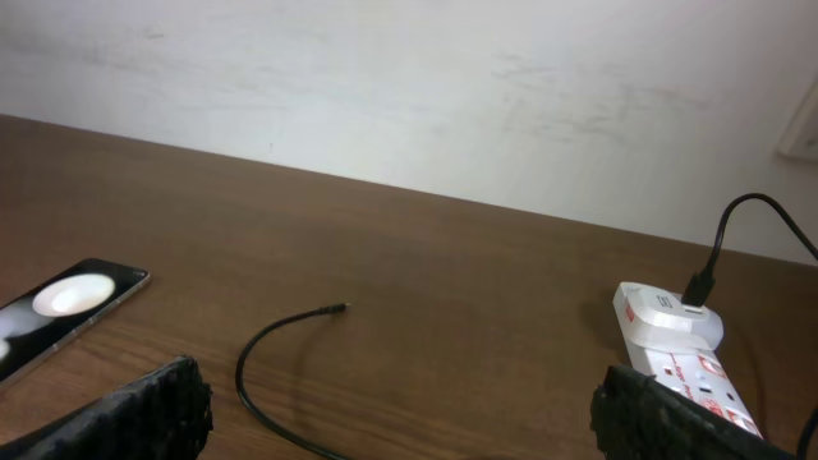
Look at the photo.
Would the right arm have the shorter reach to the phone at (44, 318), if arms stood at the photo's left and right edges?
No
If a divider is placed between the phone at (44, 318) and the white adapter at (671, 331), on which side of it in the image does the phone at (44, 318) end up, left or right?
Left
